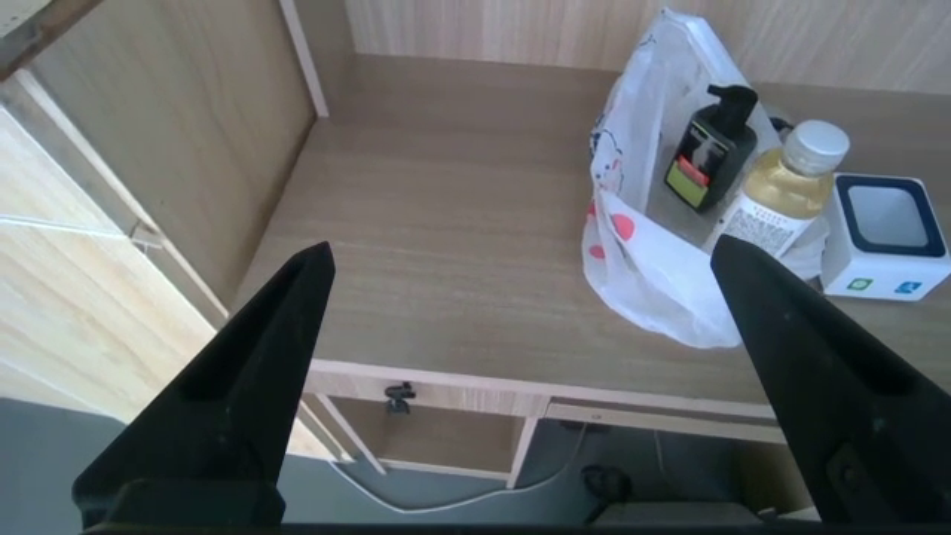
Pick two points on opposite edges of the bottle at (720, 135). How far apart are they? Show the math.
Real size ≈ 12.6 cm
Opposite edges: (683, 199), (748, 87)
Size in the image = √((748 − 683)² + (199 − 87)²) = 129 px
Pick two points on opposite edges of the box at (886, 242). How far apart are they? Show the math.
Real size ≈ 11.8 cm
Opposite edges: (883, 298), (891, 177)
Size in the image = √((891 − 883)² + (298 − 177)²) = 121 px
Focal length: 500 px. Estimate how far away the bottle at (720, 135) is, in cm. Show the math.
Depth = focal length × real size ÷ size in the image = 500 × 12.6 ÷ 129 = 48.8 cm
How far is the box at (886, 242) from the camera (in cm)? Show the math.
Depth = focal length × real size ÷ size in the image = 500 × 11.8 ÷ 121 = 48.8 cm
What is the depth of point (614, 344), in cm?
45.0
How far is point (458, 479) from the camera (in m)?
1.04
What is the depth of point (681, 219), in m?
0.53
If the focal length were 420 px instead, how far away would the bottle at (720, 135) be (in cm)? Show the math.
Depth = focal length × real size ÷ size in the image = 420 × 12.6 ÷ 129 = 41.0 cm
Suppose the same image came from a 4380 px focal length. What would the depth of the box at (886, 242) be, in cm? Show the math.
Depth = focal length × real size ÷ size in the image = 4380 × 11.8 ÷ 121 = 427.1 cm
